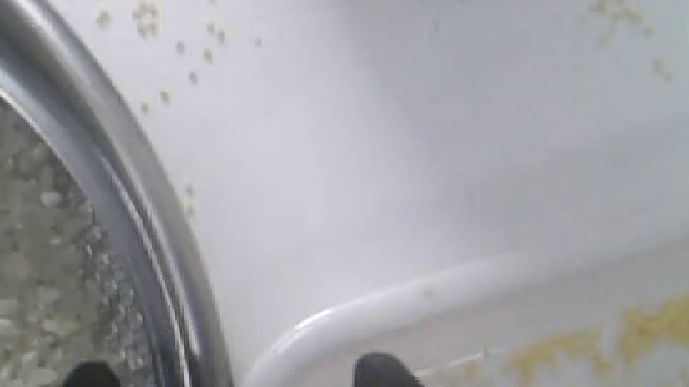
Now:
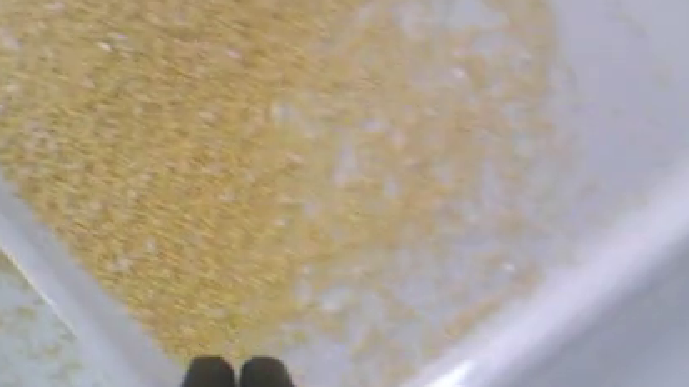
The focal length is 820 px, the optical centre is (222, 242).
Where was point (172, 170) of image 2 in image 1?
out of view
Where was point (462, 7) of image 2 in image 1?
out of view
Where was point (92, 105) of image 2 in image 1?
out of view
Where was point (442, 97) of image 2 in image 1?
out of view
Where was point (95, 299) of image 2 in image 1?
out of view
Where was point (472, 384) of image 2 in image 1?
out of view
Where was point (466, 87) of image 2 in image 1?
out of view
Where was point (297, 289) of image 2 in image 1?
out of view
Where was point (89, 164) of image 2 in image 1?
out of view
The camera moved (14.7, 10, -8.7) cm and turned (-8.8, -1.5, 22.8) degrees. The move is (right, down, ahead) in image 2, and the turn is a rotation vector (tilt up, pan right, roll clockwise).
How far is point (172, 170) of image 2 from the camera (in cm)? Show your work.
Match in image 1: out of view, so can't triangulate
Depth: about 23.6 cm
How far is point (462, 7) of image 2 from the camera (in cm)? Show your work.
Match in image 1: out of view, so can't triangulate
Depth: about 22.8 cm
